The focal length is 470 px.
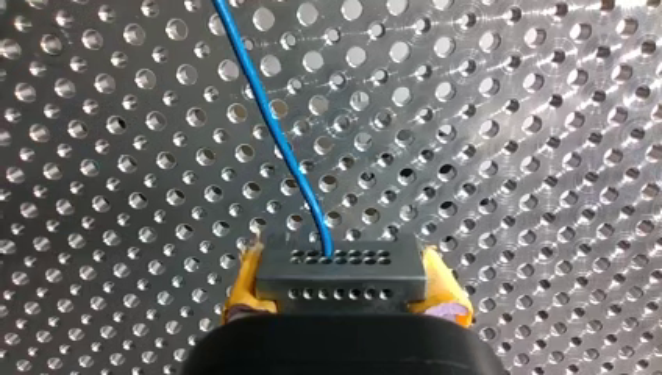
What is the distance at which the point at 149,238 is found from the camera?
0.257 m

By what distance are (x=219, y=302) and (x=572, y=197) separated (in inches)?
7.83

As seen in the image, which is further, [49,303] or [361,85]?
[49,303]

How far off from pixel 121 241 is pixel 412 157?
163mm

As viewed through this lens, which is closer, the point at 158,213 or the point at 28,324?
the point at 158,213

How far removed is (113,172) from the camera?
0.241 meters

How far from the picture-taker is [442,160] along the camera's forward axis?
9.23 inches

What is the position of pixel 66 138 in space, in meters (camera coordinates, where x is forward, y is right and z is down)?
(0.235, -0.133, -0.031)

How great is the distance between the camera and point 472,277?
0.259 metres

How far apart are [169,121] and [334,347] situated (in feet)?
0.617

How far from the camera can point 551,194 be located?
9.44 inches

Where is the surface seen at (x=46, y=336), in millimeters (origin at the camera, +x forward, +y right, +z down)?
(285, -173, 82)

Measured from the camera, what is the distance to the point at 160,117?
9.13 inches

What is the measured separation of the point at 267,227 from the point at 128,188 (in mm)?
74

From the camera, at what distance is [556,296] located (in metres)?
0.264

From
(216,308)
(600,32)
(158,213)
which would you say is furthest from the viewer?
(216,308)

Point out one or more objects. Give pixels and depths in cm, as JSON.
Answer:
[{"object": "dark rectangular connector", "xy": [341, 266], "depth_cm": 11.6}]

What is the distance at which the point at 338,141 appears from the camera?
0.232m
